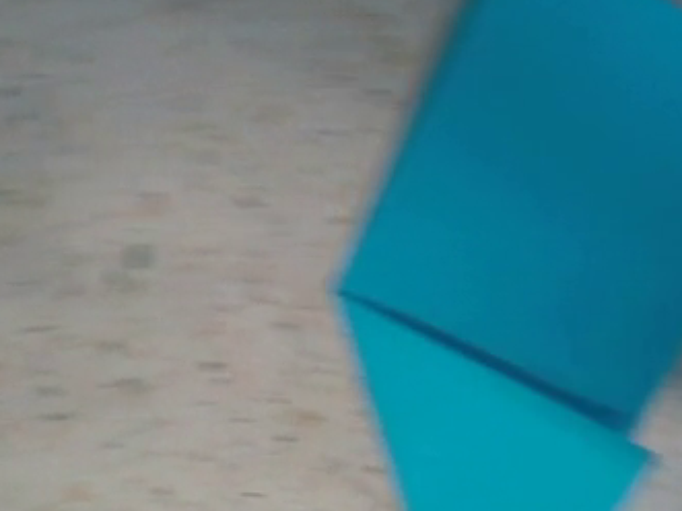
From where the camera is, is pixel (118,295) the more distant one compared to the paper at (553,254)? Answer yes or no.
No.

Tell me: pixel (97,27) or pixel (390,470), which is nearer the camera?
pixel (97,27)

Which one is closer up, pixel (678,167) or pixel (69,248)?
pixel (69,248)

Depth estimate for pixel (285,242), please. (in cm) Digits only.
18.2

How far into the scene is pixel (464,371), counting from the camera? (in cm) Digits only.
19.8

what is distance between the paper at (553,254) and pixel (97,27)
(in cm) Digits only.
12.0

